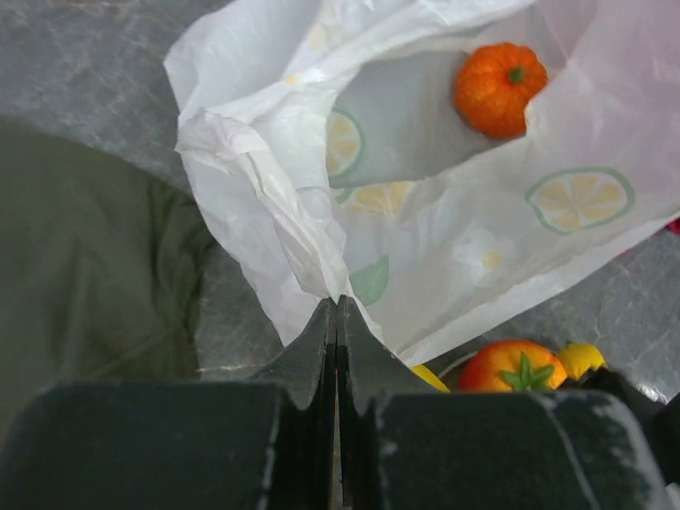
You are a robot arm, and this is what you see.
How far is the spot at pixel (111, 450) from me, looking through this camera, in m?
0.031 m
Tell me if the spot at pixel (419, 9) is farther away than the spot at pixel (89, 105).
No
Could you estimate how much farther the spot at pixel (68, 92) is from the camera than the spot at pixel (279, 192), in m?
0.195 m
